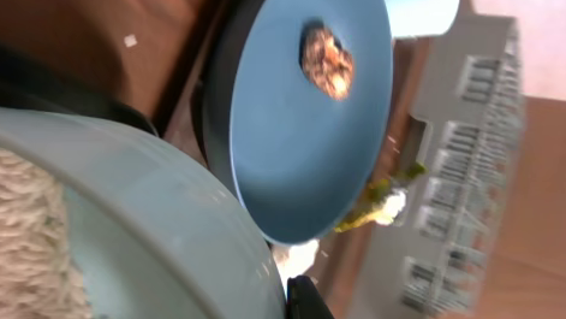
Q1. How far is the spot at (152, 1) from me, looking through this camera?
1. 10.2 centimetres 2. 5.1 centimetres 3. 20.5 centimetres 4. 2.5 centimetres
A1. 3

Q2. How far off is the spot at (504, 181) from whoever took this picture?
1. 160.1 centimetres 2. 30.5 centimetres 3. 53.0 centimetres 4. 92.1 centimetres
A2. 4

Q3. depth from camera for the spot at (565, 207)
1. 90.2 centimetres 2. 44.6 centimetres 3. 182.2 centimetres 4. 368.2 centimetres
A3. 1

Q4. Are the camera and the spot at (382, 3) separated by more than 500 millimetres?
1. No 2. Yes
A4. 1

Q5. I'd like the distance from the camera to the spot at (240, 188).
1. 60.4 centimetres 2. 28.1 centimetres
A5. 2

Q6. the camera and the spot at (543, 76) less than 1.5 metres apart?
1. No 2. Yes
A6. 2

